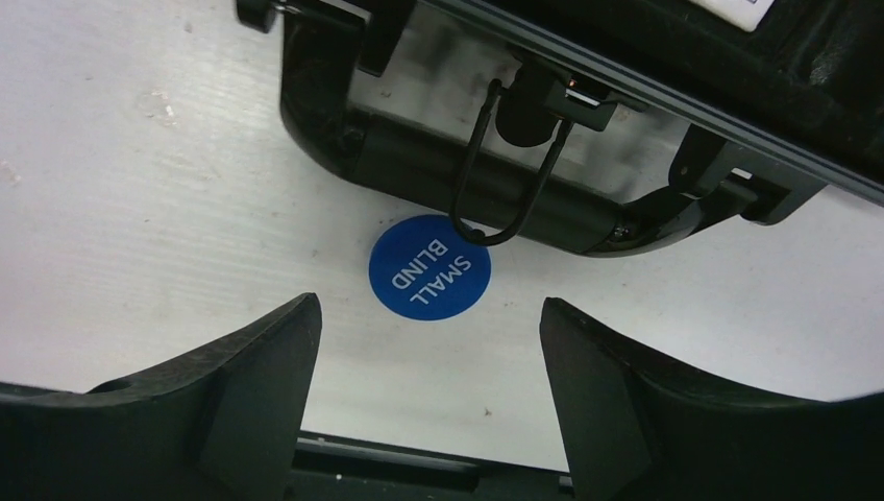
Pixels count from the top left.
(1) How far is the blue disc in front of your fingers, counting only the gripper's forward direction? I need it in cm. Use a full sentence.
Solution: The blue disc lies ahead of the gripper tips, along the gripper axis, by 2.9 cm.
